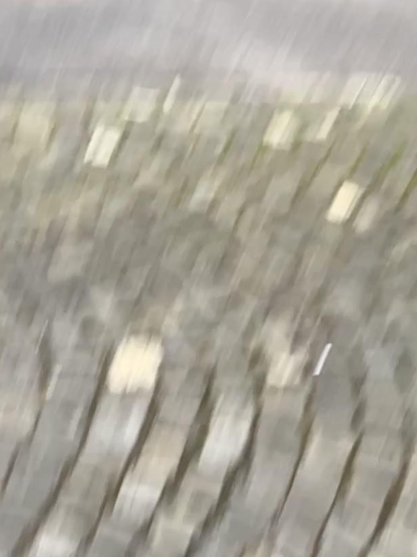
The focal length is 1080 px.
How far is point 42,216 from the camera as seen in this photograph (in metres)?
2.59

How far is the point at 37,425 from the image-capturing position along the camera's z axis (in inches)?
76.5

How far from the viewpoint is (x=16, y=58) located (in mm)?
4236

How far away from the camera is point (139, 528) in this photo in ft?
5.79

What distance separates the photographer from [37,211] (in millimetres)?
2598
